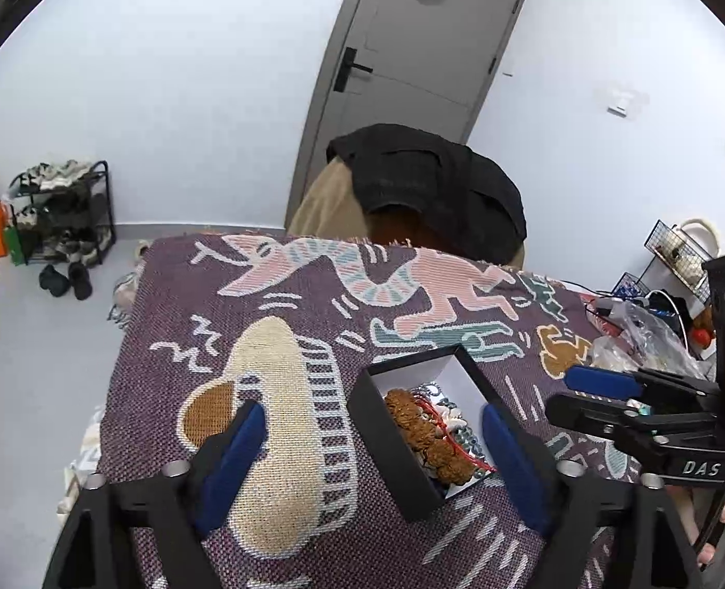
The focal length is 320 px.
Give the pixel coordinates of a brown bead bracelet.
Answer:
(421, 435)

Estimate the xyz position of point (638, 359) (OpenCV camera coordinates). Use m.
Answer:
(0.498, 0.108, 0.405)

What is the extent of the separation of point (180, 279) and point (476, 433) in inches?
13.57

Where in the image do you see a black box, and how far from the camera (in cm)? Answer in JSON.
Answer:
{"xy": [369, 412], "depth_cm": 22.5}

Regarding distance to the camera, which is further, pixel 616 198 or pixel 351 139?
pixel 616 198

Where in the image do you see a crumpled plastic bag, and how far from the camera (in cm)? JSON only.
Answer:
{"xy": [644, 334], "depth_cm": 42.8}

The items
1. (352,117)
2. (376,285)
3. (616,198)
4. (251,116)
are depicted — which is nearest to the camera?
(376,285)

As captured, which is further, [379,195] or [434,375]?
[379,195]

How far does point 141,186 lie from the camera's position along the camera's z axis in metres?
1.293

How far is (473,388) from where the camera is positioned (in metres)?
0.263

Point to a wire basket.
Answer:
[680,251]

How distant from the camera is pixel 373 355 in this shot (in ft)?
1.046

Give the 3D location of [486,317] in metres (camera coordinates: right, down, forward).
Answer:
(0.178, 0.032, 0.432)

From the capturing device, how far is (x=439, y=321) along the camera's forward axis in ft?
1.290

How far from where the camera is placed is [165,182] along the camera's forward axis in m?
1.339

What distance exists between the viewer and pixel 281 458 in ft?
0.690

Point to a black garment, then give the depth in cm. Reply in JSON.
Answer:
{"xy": [431, 184], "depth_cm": 61.1}

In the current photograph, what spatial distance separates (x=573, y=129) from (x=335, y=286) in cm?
123.0

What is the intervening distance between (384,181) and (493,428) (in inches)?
20.58

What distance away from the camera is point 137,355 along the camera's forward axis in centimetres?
22.9

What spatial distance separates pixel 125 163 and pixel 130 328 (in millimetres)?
1521

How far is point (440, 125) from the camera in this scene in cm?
152.7
